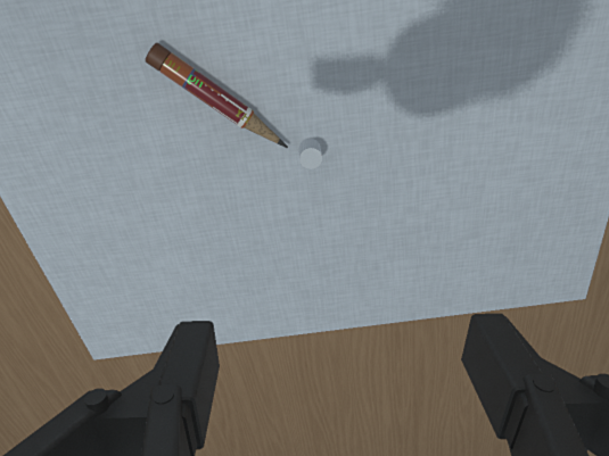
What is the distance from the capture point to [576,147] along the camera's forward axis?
374 millimetres

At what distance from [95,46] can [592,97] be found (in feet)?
1.323

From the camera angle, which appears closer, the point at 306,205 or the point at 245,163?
the point at 245,163

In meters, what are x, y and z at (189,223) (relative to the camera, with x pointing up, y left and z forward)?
(0.004, 0.109, 0.401)

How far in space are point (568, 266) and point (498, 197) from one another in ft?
0.422

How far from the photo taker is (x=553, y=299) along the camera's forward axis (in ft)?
1.540

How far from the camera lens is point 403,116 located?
35.4cm

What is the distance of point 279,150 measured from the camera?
1.201 ft

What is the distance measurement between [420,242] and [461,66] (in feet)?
0.556

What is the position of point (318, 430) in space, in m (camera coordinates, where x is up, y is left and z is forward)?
(-0.801, -0.054, 1.673)

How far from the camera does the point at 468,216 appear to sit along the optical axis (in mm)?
408

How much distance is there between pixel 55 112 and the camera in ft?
1.123

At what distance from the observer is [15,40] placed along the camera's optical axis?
12.35 inches

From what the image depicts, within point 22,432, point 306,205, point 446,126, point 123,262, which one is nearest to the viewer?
point 446,126

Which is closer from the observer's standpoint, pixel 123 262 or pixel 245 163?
pixel 245 163

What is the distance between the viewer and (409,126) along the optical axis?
0.359 m

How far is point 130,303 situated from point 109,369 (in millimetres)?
1176
